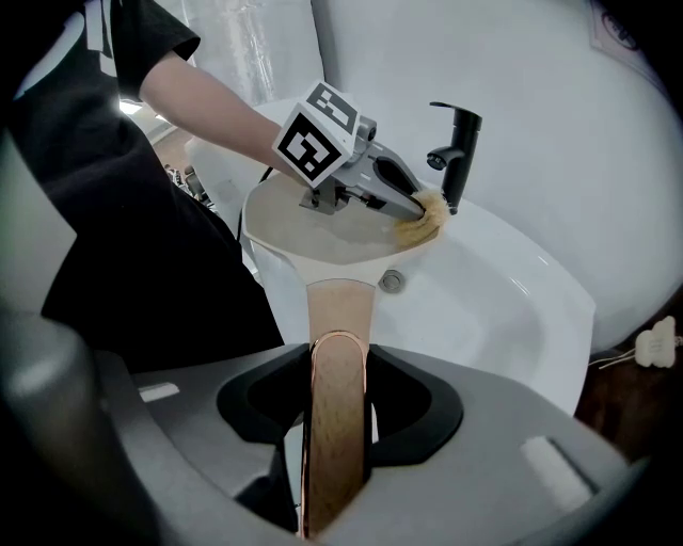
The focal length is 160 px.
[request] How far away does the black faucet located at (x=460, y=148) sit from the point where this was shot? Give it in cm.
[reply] Around 17.9 cm.
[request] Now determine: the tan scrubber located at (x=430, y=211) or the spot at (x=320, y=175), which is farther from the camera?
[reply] The tan scrubber located at (x=430, y=211).
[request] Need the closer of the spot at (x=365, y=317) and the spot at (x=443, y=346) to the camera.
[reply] The spot at (x=365, y=317).
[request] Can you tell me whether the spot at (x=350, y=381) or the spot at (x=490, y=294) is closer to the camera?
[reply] The spot at (x=350, y=381).
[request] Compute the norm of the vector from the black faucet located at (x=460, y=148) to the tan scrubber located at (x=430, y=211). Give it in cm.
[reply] Around 13.3 cm.
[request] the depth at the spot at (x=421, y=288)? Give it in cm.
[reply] Around 26.9 cm.
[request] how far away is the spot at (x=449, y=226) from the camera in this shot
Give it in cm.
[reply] Around 26.5 cm.
